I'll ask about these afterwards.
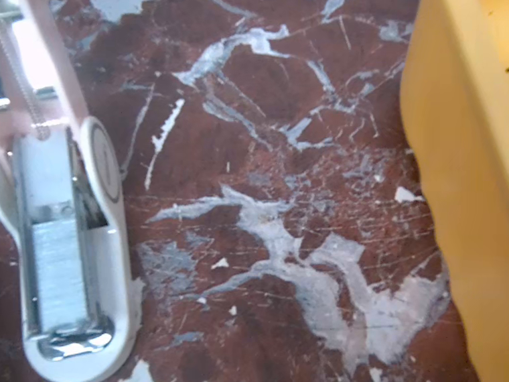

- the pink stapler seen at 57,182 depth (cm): 12.6
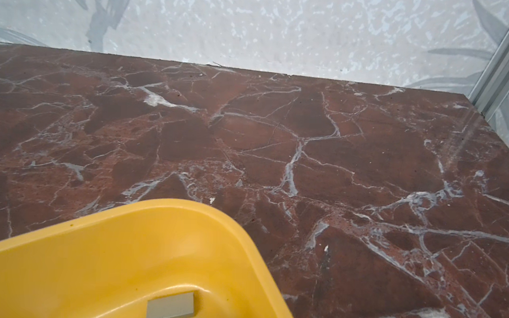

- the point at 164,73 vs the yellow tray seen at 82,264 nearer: yellow tray seen at 82,264
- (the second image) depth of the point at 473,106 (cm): 36.7
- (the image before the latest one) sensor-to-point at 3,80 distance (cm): 12.1
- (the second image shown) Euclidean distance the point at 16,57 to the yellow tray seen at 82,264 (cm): 38.1
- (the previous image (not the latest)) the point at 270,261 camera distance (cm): 13.4
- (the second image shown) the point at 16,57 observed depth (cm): 40.4
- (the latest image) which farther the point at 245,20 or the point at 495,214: point at 245,20
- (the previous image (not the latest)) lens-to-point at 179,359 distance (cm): 12.4
